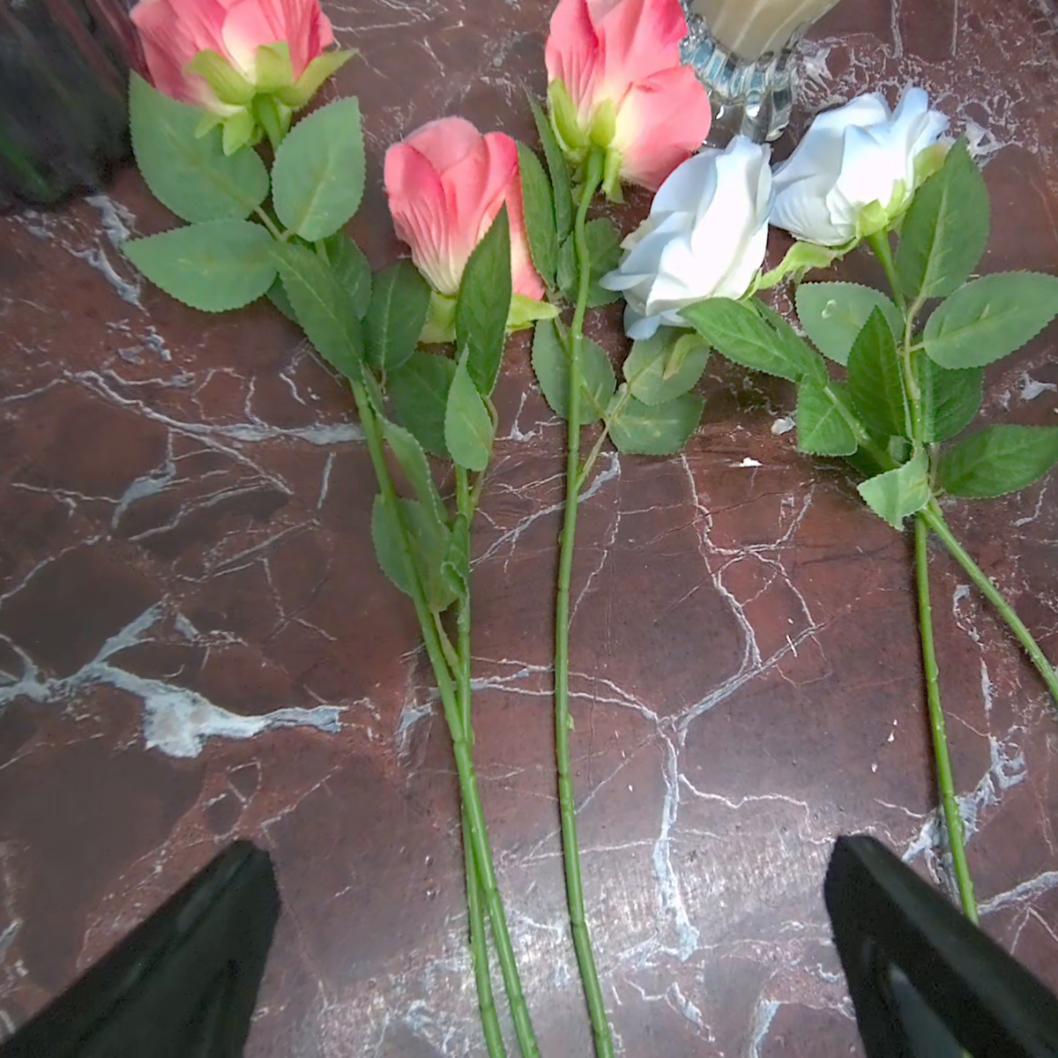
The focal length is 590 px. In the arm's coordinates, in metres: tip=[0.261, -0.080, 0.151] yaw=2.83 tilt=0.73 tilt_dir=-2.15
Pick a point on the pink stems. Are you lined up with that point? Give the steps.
Pink stems: pixel (461, 726)
Spot straight below the gripper: (471, 758)
Gap right in the picture ≈ -0.004 m
Gap up in the picture ≈ 0.010 m
Picture right, in the arm's axes = (cos(yaw), sin(yaw)) = (cos(2.83), sin(2.83)) = (-0.952, 0.307)
Picture up, in the arm's axes = (-sin(yaw), cos(yaw)) = (-0.307, -0.952)
Move = gap right × picture right + gap up × picture up = -0.004 × (-0.952, 0.307) + 0.010 × (-0.307, -0.952) = (0.001, -0.011) m
New position = tip + move = (0.261, -0.080) + (0.001, -0.011) = (0.262, -0.091) m
Distance to move = √(0.001² + (-0.011)²) = 0.011 m
Lined up (within 0.02 m)? 0.011 < 0.02, so yes
